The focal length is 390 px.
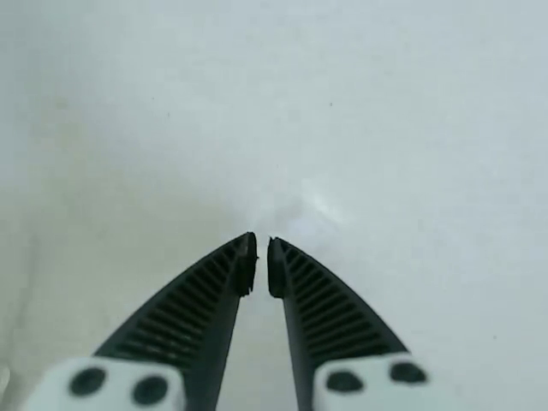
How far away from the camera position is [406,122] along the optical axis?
0.14 m

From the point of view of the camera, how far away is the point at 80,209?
15.4cm

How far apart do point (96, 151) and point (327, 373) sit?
0.389 ft

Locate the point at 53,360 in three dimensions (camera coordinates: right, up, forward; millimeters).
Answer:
(-104, -70, 176)

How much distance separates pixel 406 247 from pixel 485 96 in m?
0.06

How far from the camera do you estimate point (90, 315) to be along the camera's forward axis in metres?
0.17

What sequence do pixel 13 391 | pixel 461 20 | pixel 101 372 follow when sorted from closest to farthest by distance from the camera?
pixel 101 372, pixel 461 20, pixel 13 391

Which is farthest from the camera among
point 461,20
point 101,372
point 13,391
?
point 13,391

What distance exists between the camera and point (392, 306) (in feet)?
0.53

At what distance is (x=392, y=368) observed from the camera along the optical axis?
7.8 cm

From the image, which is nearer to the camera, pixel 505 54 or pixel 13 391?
pixel 505 54

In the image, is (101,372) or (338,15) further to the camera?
(338,15)

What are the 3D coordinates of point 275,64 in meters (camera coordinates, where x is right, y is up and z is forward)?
(-0.002, 0.049, 0.135)

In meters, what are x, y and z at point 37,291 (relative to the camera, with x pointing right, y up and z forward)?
(-0.104, -0.037, 0.165)

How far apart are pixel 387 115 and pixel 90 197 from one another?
118 mm

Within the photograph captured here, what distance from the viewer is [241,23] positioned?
132 mm

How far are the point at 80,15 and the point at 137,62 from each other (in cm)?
2.4

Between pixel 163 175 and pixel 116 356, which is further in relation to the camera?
pixel 163 175

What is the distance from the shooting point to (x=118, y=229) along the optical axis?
0.513 feet

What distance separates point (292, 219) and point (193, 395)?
8.4cm

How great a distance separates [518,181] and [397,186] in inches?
1.78

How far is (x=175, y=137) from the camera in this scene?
144mm

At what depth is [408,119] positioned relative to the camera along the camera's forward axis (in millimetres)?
138
